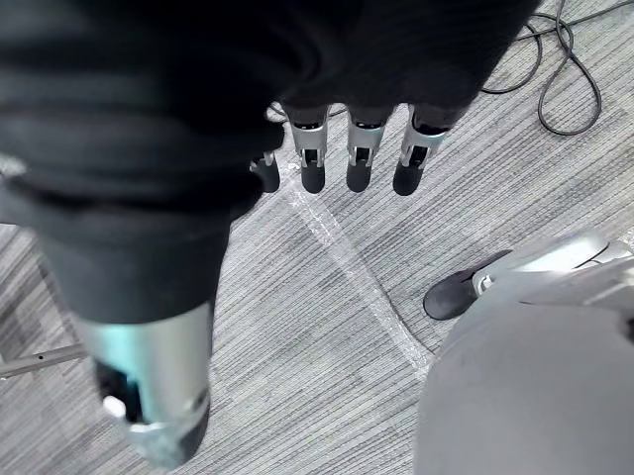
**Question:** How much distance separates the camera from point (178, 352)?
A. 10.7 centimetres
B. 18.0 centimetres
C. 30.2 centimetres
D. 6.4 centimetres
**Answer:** D

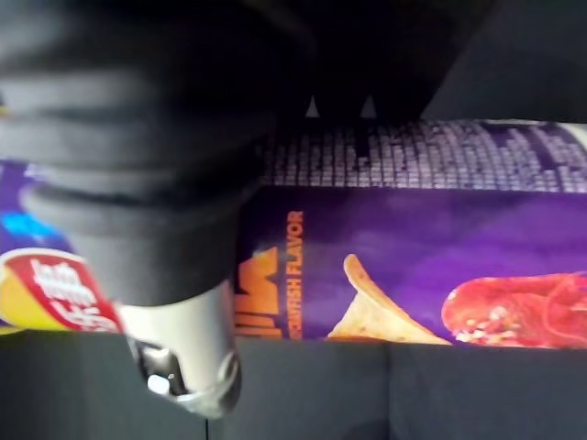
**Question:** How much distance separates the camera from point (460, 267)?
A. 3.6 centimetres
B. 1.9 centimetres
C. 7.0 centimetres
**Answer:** C

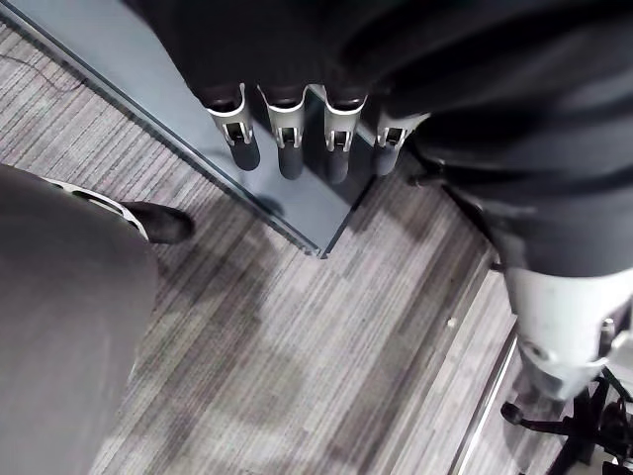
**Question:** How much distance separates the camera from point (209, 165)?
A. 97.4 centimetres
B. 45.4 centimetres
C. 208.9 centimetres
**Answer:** B

